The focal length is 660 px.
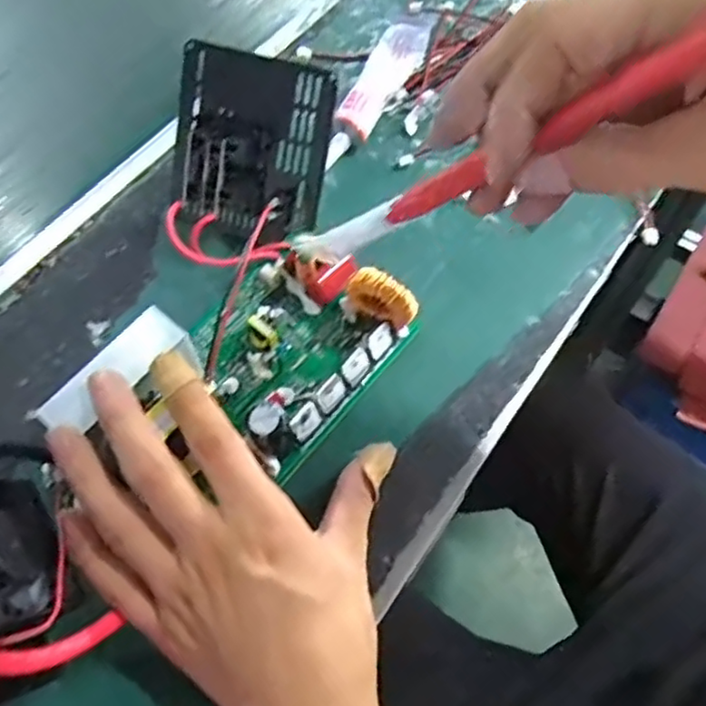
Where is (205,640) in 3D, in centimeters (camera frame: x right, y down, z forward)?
(-5.9, 11.4, 26.3)

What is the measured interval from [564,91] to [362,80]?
0.857ft

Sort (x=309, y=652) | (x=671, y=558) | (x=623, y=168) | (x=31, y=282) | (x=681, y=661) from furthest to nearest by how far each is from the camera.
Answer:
1. (x=671, y=558)
2. (x=681, y=661)
3. (x=31, y=282)
4. (x=309, y=652)
5. (x=623, y=168)

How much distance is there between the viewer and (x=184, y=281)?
385 mm

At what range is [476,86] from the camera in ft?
0.75

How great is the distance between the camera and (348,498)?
0.30 meters

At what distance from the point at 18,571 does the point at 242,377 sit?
0.14 metres

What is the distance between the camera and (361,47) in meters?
0.47

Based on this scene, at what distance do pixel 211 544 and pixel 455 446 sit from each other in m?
0.14

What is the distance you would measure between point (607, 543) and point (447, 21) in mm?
404

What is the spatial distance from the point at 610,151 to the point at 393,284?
14.7 centimetres

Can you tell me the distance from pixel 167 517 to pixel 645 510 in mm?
390

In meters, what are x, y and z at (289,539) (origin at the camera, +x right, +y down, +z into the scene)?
(-0.026, 0.075, 0.265)

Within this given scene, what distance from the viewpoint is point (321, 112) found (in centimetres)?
36.5

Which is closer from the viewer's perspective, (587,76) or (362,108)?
(587,76)

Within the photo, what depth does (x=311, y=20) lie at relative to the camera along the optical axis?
495 mm

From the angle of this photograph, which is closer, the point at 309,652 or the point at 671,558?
the point at 309,652

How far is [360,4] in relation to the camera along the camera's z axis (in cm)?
49.4

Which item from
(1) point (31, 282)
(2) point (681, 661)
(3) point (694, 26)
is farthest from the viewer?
(2) point (681, 661)

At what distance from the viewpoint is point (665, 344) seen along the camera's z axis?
91.6 centimetres

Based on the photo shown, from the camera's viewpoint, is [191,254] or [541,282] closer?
[191,254]

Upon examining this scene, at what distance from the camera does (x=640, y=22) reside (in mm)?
182

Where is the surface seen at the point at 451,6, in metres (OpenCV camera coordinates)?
(0.073, -0.257, 0.491)
